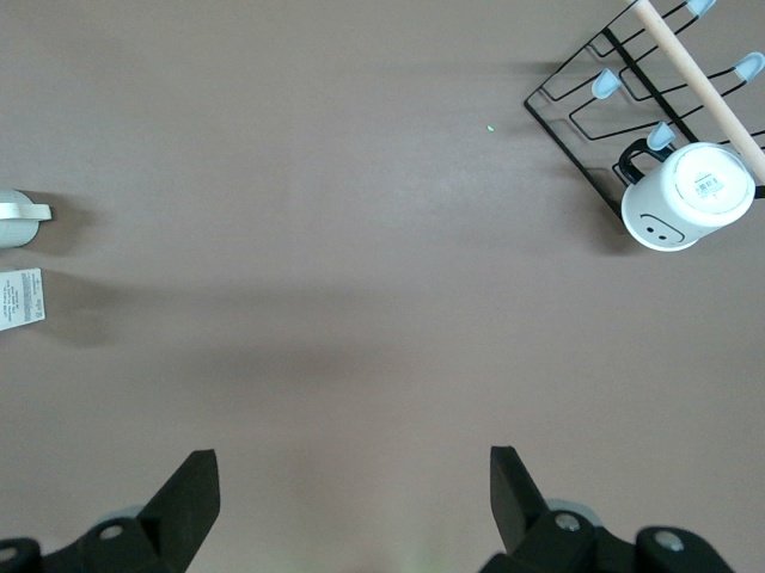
To center the cup located at 699,190 on the tool axis, the gripper moves 0.313m to the right and 0.121m up.
To be level with the cup located at 699,190, the gripper must still advance 0.286m.
